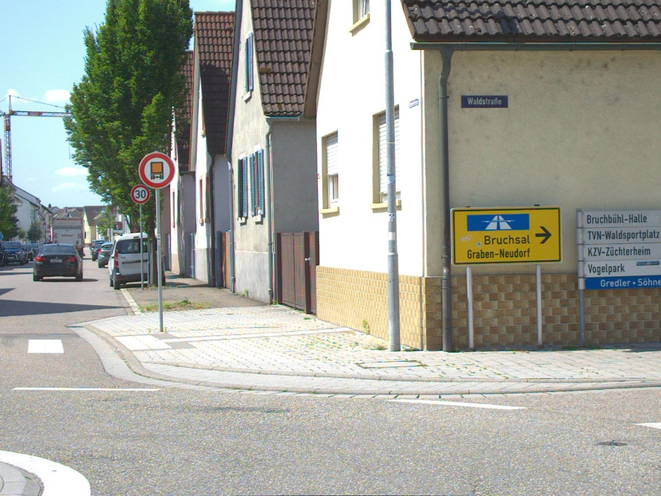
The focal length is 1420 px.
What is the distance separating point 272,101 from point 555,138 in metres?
15.7

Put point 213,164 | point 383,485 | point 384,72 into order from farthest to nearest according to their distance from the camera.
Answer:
1. point 213,164
2. point 384,72
3. point 383,485

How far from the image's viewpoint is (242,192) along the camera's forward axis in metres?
43.8

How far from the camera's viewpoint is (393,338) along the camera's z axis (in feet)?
65.2

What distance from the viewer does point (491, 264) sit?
17.2 meters

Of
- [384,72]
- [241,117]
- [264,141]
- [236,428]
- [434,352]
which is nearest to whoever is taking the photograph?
[236,428]

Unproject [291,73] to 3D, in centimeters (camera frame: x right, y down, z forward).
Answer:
(-89, -389, 3172)

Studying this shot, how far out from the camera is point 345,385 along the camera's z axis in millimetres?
14746

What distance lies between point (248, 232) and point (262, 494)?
3015cm

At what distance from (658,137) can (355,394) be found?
20.2 ft

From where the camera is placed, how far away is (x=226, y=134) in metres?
44.1

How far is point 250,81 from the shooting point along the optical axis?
3722 cm

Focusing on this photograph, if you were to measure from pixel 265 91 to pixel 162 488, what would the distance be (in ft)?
85.9

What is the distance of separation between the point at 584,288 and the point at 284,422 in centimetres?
702

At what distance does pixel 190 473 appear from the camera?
343 inches

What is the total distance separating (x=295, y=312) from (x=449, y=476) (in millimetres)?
19680

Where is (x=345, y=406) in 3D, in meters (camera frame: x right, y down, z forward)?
(0.14, 1.43, 12.92)

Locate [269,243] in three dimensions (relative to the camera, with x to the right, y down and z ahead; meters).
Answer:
(-1.45, -0.11, 33.76)

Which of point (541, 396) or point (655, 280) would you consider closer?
point (541, 396)

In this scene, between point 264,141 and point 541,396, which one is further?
point 264,141

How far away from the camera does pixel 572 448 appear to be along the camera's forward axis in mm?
9680

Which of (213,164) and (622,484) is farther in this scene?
(213,164)

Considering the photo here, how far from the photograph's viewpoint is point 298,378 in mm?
15341
